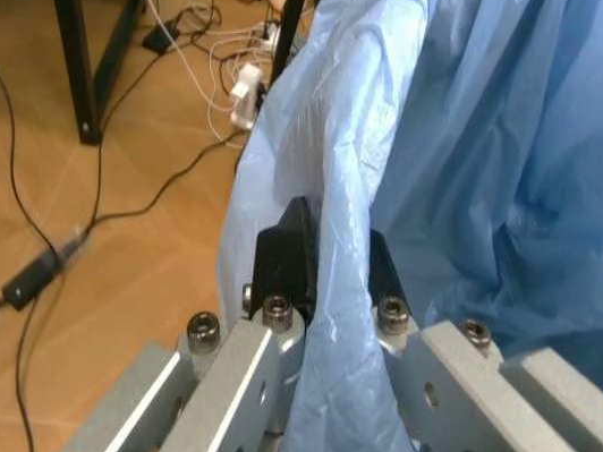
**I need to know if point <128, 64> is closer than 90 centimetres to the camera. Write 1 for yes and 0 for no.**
0

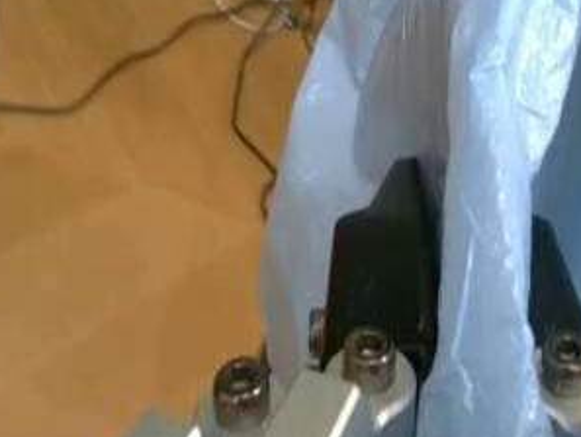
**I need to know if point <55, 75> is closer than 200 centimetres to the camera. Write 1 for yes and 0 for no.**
1

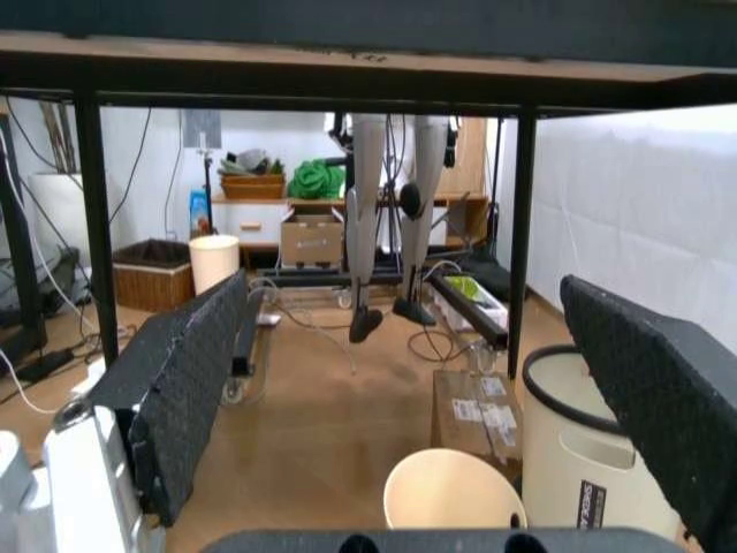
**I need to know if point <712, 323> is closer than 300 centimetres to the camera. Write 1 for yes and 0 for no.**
1

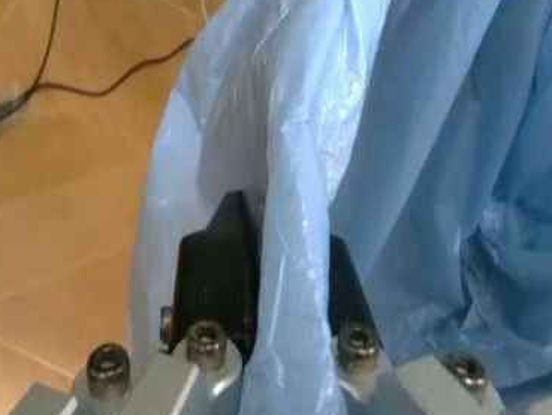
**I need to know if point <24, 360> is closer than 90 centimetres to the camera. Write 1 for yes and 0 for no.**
1

